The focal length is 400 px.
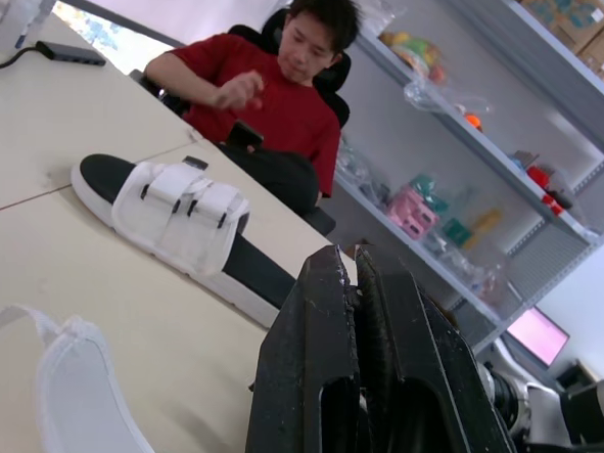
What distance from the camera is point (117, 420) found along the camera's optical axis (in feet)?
0.726

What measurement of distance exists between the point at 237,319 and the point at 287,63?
3.226 ft

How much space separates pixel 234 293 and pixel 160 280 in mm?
69

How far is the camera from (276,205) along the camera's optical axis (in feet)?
2.455

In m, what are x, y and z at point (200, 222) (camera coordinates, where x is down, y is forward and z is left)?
(-0.003, 0.356, 0.089)

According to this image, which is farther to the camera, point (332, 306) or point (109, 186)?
point (109, 186)

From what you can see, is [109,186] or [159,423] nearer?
[159,423]

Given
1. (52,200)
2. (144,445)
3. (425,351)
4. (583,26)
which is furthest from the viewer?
(583,26)

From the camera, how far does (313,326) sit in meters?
0.066

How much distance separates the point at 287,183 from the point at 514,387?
1.812 ft

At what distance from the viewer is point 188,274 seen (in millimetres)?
370

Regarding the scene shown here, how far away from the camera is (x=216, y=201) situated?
0.358 metres

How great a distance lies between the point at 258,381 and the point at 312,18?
115.4 centimetres

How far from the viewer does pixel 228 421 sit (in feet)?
0.912

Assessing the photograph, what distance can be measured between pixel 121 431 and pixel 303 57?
3.611 ft

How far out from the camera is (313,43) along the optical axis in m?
1.101

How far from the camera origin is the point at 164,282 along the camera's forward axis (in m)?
0.345

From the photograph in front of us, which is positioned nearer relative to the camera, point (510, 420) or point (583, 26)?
point (510, 420)

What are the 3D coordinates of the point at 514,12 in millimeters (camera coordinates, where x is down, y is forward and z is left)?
(-724, 1334, -720)

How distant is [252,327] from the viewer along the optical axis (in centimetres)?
38.1

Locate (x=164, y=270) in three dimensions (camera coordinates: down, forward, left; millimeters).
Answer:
(39, 357, 122)

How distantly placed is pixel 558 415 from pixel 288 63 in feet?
3.547

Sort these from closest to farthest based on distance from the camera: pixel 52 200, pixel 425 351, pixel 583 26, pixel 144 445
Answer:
pixel 425 351 < pixel 144 445 < pixel 52 200 < pixel 583 26
